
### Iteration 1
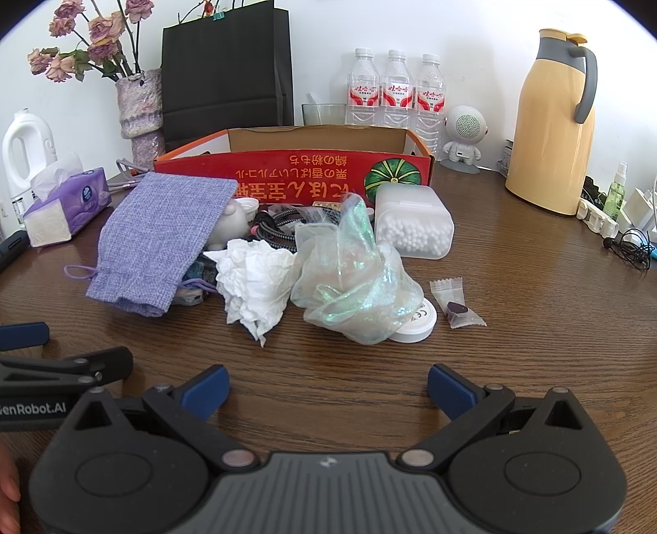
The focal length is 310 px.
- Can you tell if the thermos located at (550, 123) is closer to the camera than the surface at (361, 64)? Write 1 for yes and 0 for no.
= 1
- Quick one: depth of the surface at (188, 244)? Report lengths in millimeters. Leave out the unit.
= 199
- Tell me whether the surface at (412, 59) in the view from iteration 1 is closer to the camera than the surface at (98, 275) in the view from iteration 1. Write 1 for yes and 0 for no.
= 0

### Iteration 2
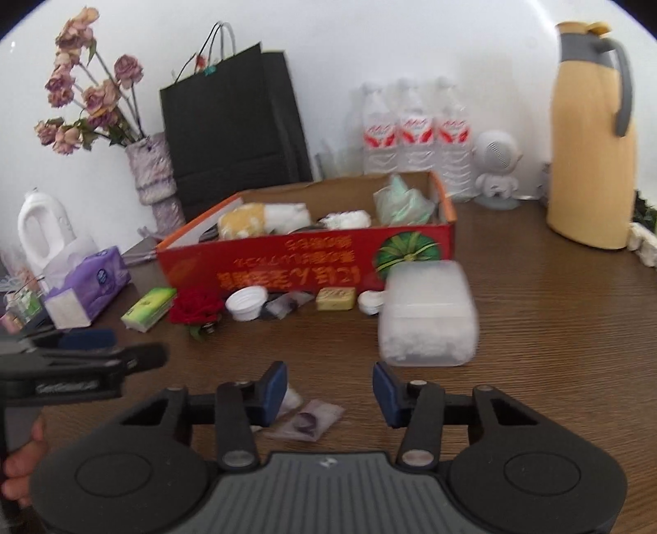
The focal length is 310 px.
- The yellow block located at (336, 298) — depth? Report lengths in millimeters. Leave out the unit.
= 276
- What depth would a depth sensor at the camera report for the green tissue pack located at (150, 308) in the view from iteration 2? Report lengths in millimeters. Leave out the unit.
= 308
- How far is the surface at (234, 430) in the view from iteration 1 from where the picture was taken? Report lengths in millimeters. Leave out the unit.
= 132
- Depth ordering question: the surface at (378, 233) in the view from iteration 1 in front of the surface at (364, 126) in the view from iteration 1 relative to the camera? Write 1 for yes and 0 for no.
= 1
